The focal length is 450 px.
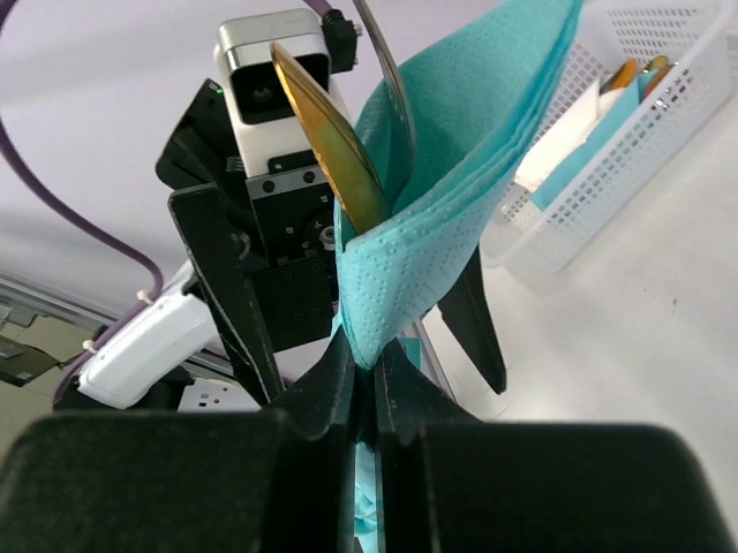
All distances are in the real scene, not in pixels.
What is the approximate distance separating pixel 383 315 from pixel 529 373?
48.1cm

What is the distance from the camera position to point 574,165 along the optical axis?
22.37 inches

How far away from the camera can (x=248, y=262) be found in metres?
0.20

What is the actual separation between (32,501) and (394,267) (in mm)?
71

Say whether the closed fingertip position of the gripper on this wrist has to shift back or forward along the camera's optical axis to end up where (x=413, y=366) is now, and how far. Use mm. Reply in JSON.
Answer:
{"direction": "back", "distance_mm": 46}

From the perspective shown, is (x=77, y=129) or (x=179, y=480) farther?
(x=77, y=129)

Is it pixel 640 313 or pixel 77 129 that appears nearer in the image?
pixel 640 313

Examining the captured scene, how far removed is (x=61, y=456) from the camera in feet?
0.10

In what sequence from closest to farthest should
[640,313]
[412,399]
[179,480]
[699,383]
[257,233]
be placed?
[179,480] < [412,399] < [257,233] < [699,383] < [640,313]

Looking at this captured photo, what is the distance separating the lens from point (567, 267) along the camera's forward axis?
21.87 inches

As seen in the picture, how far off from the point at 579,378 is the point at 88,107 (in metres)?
0.71

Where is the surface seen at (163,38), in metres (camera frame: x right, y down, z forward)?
(-0.262, -0.303, 0.560)

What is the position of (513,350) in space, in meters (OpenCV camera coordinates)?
(0.184, 0.094, 0.567)

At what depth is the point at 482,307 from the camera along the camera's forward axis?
209 mm

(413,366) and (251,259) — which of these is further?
(251,259)

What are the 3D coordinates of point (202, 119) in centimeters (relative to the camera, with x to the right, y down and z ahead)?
(-8.7, -8.3, 23.2)

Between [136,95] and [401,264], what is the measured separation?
2.144 ft

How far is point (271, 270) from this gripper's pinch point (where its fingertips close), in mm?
76

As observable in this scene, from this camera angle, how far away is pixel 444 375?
2.156 feet

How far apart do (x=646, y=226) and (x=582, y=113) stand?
225mm

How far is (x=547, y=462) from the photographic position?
3.1 cm

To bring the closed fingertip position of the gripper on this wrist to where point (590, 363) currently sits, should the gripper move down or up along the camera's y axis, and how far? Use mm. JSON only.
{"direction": "down", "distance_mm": 74}

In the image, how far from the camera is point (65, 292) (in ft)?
2.48

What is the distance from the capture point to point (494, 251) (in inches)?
21.90

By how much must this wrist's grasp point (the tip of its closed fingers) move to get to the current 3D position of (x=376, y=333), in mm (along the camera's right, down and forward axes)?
(3, -5, -46)

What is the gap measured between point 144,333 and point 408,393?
321 mm

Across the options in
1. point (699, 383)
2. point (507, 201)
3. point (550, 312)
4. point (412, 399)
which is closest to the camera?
point (412, 399)
